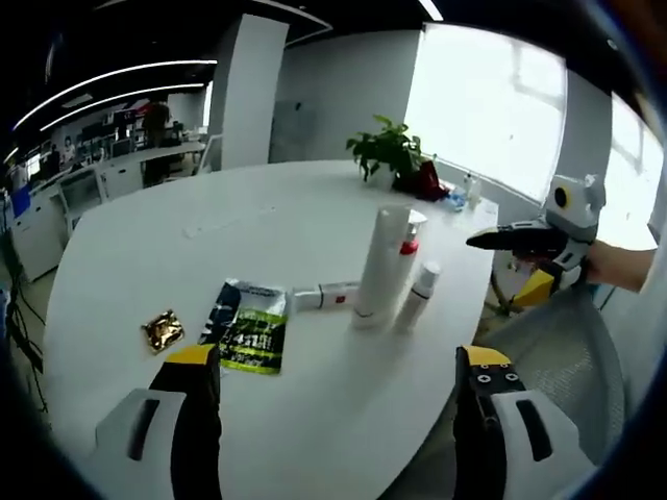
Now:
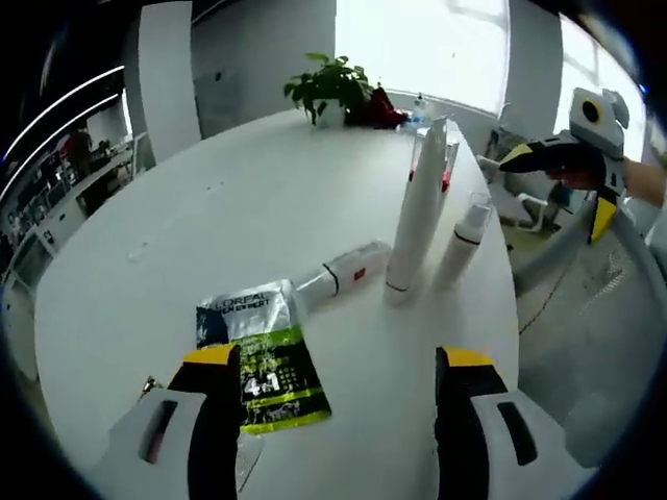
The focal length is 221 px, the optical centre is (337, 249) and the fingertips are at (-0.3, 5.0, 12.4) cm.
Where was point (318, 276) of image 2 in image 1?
[312, 292]
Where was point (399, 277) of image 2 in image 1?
[361, 306]
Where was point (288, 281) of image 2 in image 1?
[292, 288]
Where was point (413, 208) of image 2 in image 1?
[372, 260]
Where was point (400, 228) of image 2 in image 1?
[365, 272]
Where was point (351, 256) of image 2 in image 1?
[339, 286]
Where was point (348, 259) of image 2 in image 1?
[336, 287]
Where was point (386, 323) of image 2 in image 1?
[349, 341]
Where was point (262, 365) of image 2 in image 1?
[252, 327]
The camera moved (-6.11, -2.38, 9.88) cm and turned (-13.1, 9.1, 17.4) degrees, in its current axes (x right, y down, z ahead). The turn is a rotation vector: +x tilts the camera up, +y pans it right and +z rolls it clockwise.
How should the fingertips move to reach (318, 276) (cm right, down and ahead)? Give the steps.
Match in image 1: (312, 292)
Lens distortion: small
Without the rotation = (312, 292) rotated by (13.1, -9.1, -17.4) degrees = (283, 253)
Shift in x = 283 - 318 = -35 px
Pixels from centre = 283 - 337 = -54 px
Depth = (focal length * move right - pixels from centre * move ahead) / shift = (221 * (-6.11) - (-54) * 9.88) / (-35) = (-1350.31 - (-533.52)) / (-35) = -816.79 / (-35) = 23.3 cm
Right of the camera = (x - centre x) * depth / focal length = (318 - 337) * 23.3 / 221 = -2.0 cm
Down from the camera = (y - centre y) * depth / focal length = (276 - 249) * 23.3 / 221 = 2.8 cm
From the fingertips = (right, down, depth) - fingertips = (-2.0, 2.8, 23.3) - (-0.3, 5.0, 12.4) = (-1.7, -2.2, 10.9) cm
Between the fingers? no
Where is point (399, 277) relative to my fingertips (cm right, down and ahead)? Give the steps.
Match in image 1: (361, 306)
Lens distortion: small
Without the rotation = (361, 306) rotated by (13.1, -9.1, -17.4) degrees = (334, 251)
Shift in x = 334 - 399 = -65 px
Pixels from centre = 334 - 337 = -3 px
Depth = (focal length * move right - pixels from centre * move ahead) / shift = (221 * (-6.11) - (-3) * 9.88) / (-65) = (-1350.31 - (-29.64)) / (-65) = -1320.67 / (-65) = 20.3 cm
Right of the camera ~ 5.9 cm
Down from the camera ~ 2.7 cm
From the fingertips = (right, down, depth) - fingertips = (5.9, 2.7, 20.3) - (-0.3, 5.0, 12.4) = (6.2, -2.3, 7.9) cm
Between the fingers? no
